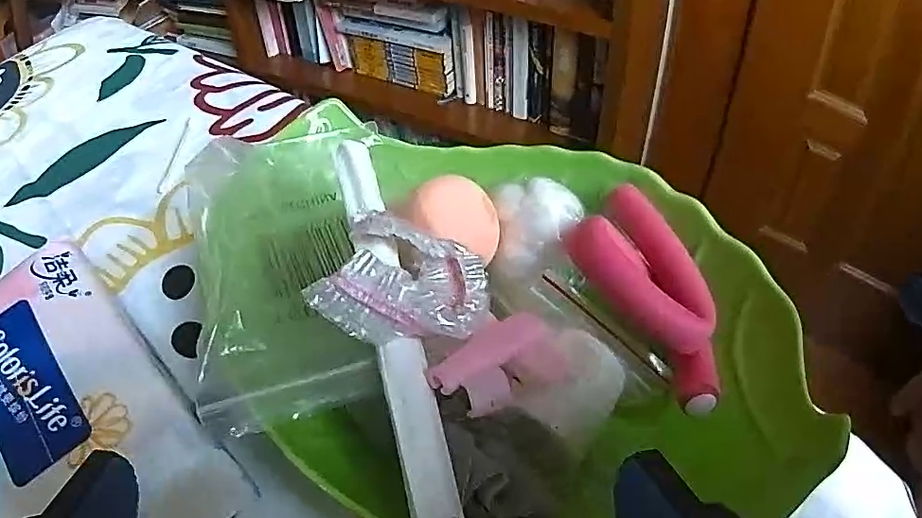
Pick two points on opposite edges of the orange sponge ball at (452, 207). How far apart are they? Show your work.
Real size ≈ 3.5 cm
Edges: (416, 189), (500, 233)
Size in pixels = √((500 − 416)² + (233 − 189)²) = 95 px
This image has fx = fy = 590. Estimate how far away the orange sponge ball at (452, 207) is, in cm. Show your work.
Depth = focal length × real size ÷ size in pixels = 590 × 3.5 ÷ 95 = 21.7 cm
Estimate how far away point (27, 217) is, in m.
0.294
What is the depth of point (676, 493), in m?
0.089
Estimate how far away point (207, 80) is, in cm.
37.1
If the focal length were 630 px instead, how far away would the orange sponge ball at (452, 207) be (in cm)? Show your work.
Depth = focal length × real size ÷ size in pixels = 630 × 3.5 ÷ 95 = 23.2 cm
